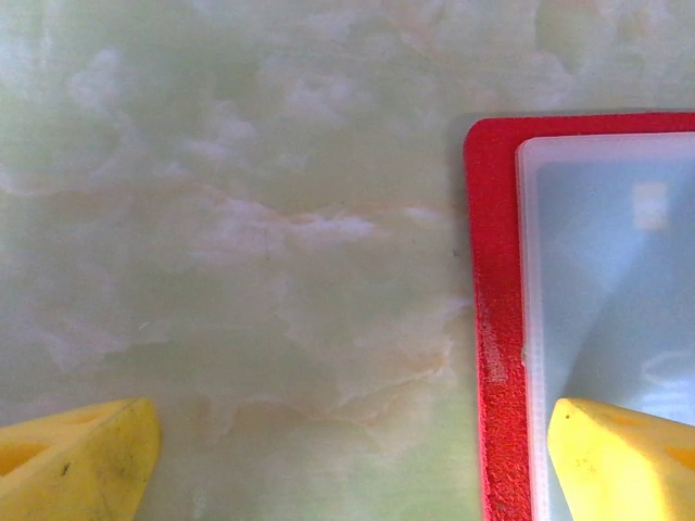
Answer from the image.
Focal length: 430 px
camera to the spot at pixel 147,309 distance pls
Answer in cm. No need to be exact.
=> About 10 cm.
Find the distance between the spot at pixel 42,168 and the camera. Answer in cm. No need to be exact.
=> Looks like 10 cm.
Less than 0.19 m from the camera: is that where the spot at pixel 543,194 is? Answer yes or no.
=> yes
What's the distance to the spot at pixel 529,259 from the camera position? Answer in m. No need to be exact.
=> 0.10 m from the camera.
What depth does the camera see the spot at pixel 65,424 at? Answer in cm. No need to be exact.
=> The camera is 7 cm from the spot at pixel 65,424.
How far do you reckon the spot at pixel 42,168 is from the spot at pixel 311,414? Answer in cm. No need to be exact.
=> approx 8 cm
